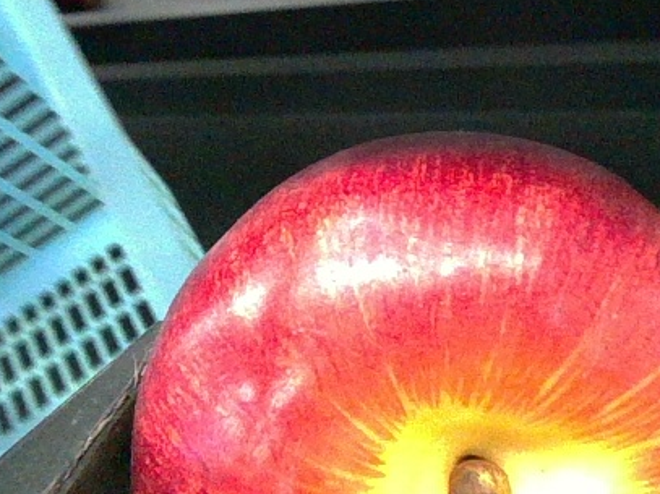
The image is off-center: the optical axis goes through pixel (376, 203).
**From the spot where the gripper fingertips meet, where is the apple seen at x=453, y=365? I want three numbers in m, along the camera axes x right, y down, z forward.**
(-0.001, -0.007, -0.040)

